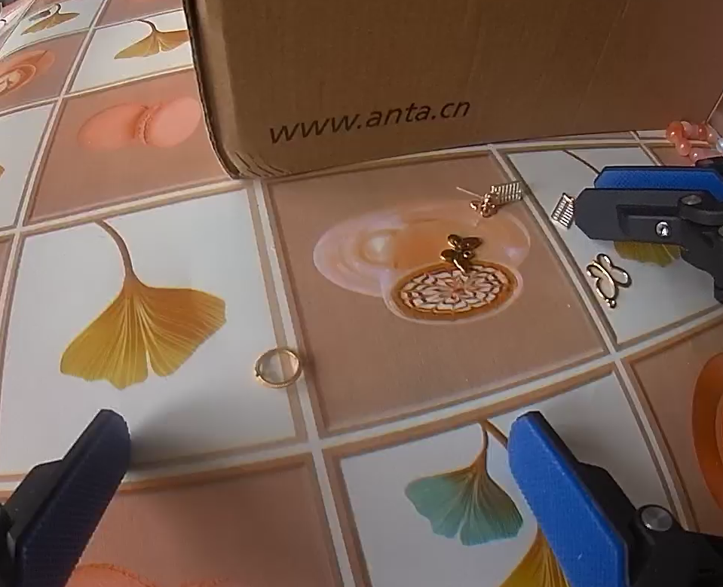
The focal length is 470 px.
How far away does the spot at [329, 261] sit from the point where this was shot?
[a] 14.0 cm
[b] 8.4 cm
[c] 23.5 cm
a
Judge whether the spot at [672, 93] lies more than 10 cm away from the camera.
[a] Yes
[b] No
a
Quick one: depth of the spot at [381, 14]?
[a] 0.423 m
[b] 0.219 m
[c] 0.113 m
c
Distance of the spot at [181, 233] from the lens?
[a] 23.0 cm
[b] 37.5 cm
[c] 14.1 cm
c
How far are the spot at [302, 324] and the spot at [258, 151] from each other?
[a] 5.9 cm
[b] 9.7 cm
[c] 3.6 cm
a
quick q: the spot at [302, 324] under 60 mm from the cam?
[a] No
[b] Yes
a
